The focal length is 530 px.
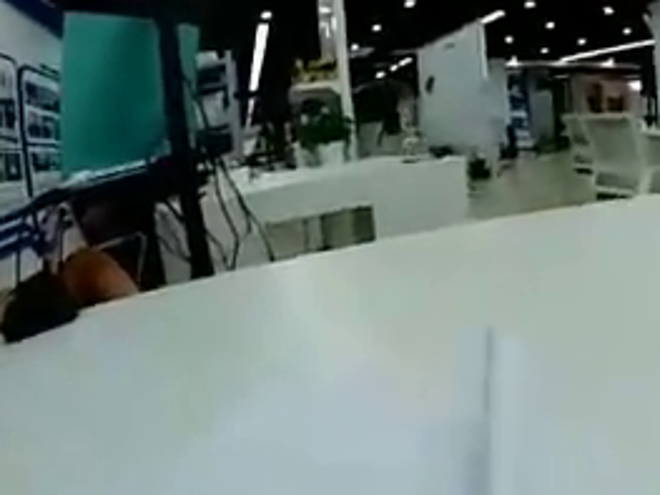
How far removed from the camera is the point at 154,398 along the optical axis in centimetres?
28.9

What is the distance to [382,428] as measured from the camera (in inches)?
8.29

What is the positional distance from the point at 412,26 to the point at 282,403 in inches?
216.36

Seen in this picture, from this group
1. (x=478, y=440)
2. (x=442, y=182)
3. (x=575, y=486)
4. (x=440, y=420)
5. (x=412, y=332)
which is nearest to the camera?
(x=575, y=486)

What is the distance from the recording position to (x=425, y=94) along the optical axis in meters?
2.920

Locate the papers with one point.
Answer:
(490, 443)

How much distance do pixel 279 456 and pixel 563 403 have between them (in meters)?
0.121

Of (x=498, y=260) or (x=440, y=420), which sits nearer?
(x=440, y=420)

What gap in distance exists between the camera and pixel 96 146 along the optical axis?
0.770 meters

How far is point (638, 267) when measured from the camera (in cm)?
34.4

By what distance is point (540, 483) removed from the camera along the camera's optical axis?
0.151 meters

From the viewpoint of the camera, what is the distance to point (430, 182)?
194.1 cm

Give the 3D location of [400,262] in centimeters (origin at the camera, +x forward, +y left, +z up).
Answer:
(47.8, -6.4, -1.4)

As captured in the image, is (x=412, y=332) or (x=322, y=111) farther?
(x=322, y=111)

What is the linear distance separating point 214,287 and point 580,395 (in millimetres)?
389

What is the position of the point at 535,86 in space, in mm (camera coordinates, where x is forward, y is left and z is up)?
(4820, -1953, 1648)

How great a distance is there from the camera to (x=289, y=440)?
0.712ft

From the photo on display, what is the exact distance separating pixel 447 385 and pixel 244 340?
0.164 meters
